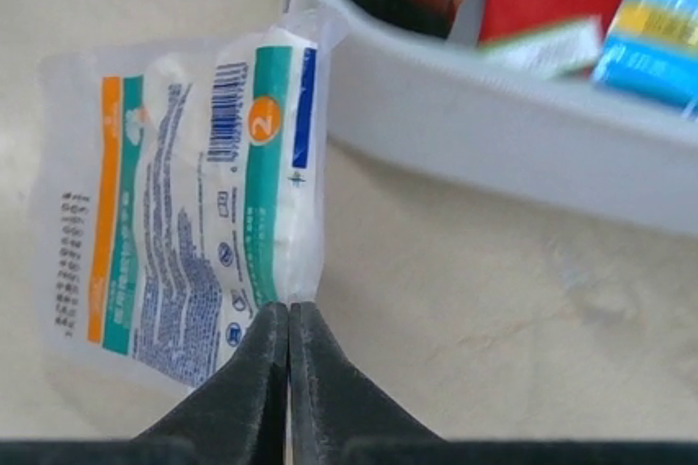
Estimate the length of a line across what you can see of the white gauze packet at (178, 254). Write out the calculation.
Physical size ≈ 8.4 cm
Edges: (171, 379), (191, 41)
Size in the image = √((191 - 171)² + (379 - 41)²) = 339 px
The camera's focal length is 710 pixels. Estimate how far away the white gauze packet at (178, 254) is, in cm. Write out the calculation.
Depth = focal length · physical size / size in the image = 710 · 8.4 / 339 = 17.6 cm
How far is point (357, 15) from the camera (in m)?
0.21
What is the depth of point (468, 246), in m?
0.28
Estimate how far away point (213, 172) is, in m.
0.16
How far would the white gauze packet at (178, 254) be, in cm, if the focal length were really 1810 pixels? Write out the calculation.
Depth = focal length · physical size / size in the image = 1810 · 8.4 / 339 = 44.8 cm
